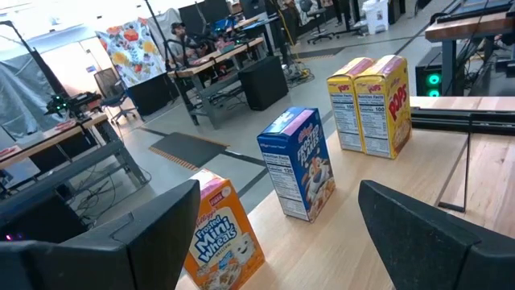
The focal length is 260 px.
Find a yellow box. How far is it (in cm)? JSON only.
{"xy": [381, 84], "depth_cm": 31.8}
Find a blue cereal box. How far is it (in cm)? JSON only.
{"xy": [292, 139], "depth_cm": 26.7}
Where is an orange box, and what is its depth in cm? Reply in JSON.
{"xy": [226, 257], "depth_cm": 24.8}
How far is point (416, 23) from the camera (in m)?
4.707
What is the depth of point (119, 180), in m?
3.083
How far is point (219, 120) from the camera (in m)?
3.775
